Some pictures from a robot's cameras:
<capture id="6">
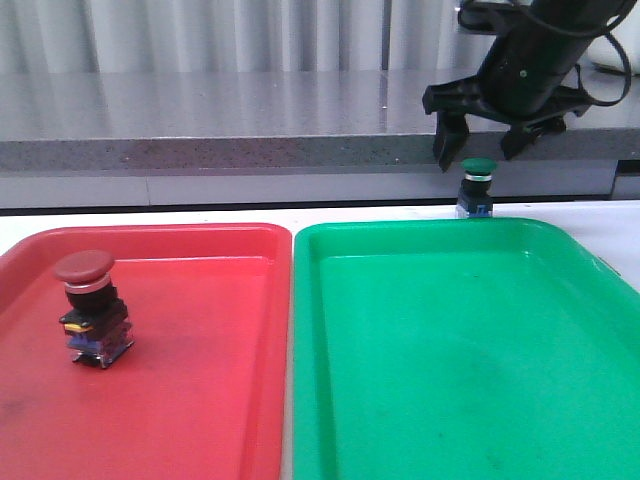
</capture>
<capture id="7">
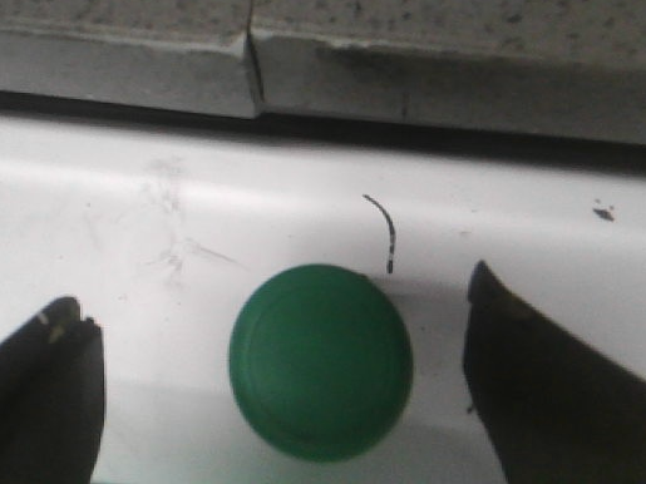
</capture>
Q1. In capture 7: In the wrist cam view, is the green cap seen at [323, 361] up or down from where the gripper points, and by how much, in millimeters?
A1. Shift 13 millimeters down to line up.

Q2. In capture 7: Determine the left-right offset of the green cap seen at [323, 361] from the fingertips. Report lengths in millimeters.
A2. About 9 millimeters right, I think.

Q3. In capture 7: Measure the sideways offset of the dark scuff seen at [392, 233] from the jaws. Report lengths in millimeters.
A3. For the dark scuff seen at [392, 233]: 40 millimeters right.

